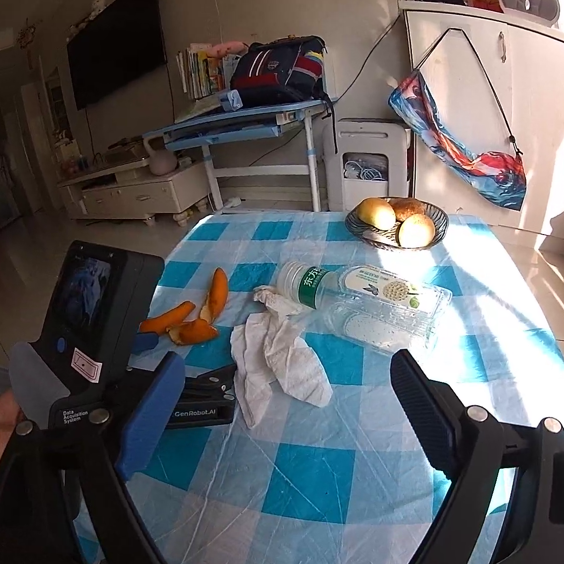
Estimate the camera's range to the basket at (434, 212). Answer in a sentence.

The camera is separated from the basket at (434, 212) by 0.382 m.

How far is the pale round fruit at (415, 232) from me, looking through this camera? Answer in a sentence.

The camera is separated from the pale round fruit at (415, 232) by 0.345 m.

Quick check: width of the plastic bottle at (371, 305)? Tell me briefly.

The plastic bottle at (371, 305) has a width of 0.065 m.

How far is the pale round fruit at (415, 232) from the plastic bottle at (371, 305)? Answer in a sentence.

Measured point to point, the pale round fruit at (415, 232) and the plastic bottle at (371, 305) are 0.180 m apart.

